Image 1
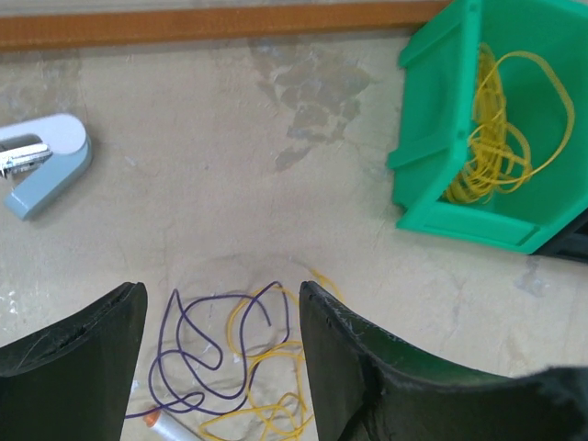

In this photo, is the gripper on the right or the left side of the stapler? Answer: Right.
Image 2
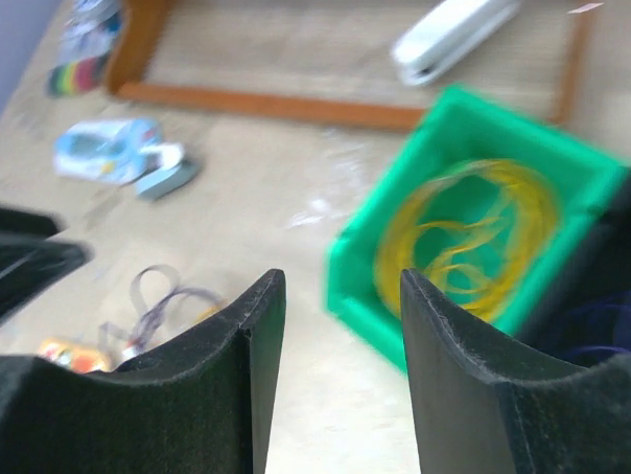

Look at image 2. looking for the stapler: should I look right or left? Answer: Right.
